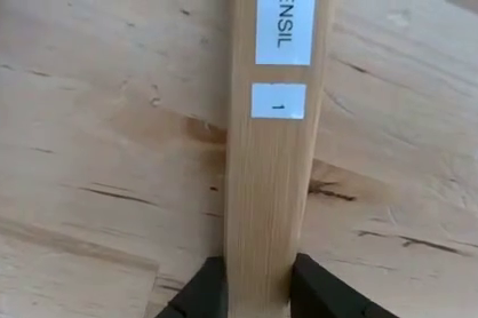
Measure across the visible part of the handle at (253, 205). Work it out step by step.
True size ≈ 2.2 cm
Edge pixels: (225, 204), (305, 207)
Size in pixels = √((305 − 225)² + (207 − 204)²) = 80 px
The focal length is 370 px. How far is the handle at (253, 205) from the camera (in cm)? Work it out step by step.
Depth = focal length × true size / size in pixels = 370 × 2.2 / 80 = 10.2 cm
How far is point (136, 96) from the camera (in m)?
0.095
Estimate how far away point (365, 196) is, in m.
0.104
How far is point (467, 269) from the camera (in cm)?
11.2
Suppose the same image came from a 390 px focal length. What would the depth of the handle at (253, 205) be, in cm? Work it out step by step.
Depth = focal length × true size / size in pixels = 390 × 2.2 / 80 = 10.7 cm
